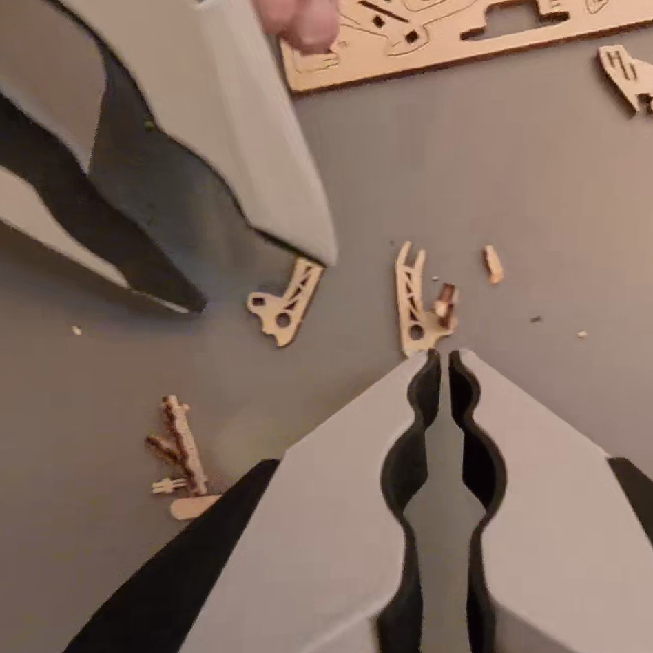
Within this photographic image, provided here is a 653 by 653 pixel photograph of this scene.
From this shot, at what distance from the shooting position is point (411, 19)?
18.2cm

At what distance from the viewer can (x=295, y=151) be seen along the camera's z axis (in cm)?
12.8

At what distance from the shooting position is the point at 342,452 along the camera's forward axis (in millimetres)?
95

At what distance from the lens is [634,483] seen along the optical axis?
0.078 metres

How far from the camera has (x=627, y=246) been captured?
0.528 ft

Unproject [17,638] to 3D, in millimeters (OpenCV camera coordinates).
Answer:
(-97, 103, 194)

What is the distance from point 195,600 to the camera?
0.072 metres

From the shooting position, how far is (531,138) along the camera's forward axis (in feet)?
0.565

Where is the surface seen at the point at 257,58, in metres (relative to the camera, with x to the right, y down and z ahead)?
(-0.010, -0.048, 0.116)

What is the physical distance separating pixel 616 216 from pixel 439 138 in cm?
6.0

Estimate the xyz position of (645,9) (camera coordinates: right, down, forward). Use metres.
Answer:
(0.097, -0.094, 0.164)

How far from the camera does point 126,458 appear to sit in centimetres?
19.2

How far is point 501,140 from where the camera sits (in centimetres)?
17.5
